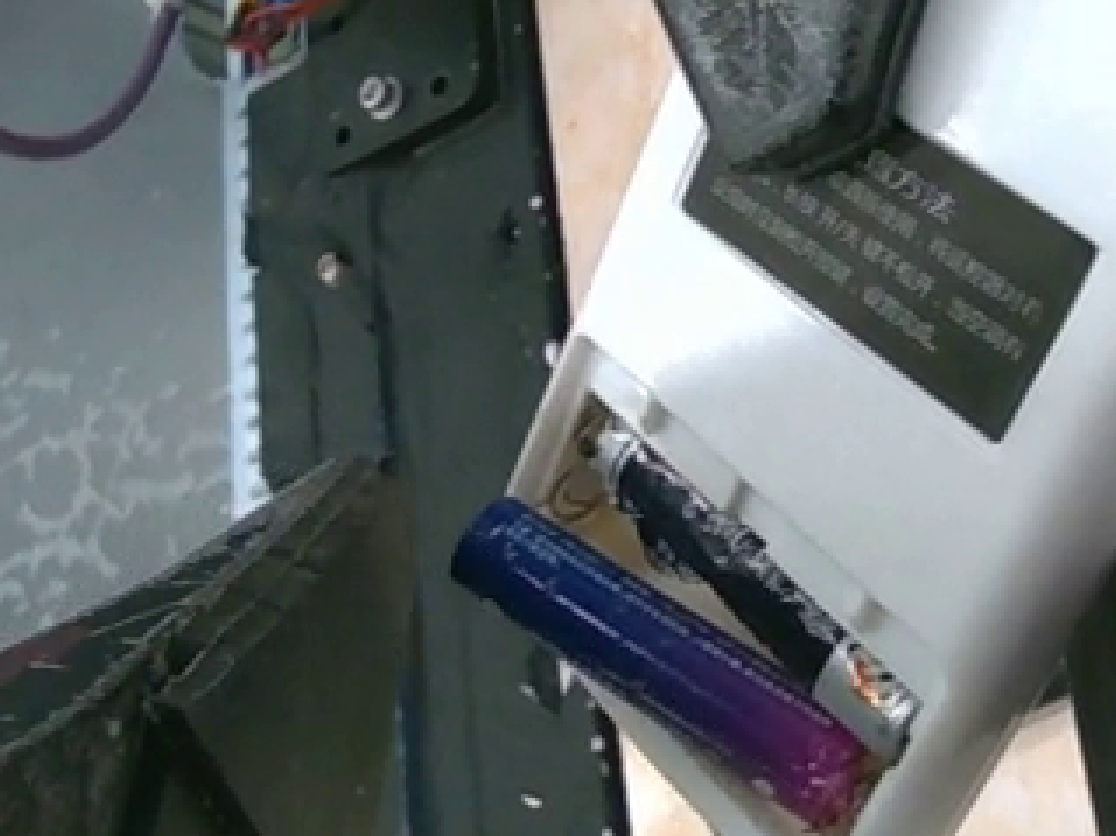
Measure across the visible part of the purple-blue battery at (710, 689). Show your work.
Physical size ≈ 4.3 cm
Edges: (472, 528), (863, 793)
Size in pixels = √((863 − 472)² + (793 − 528)²) = 472 px
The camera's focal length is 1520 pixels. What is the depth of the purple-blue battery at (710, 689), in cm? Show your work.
Depth = focal length × physical size / size in pixels = 1520 × 4.3 / 472 = 13.8 cm
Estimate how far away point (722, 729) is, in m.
0.130
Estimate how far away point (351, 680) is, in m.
0.127
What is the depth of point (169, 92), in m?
0.529
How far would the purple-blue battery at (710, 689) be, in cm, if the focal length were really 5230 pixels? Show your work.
Depth = focal length × physical size / size in pixels = 5230 × 4.3 / 472 = 47.6 cm
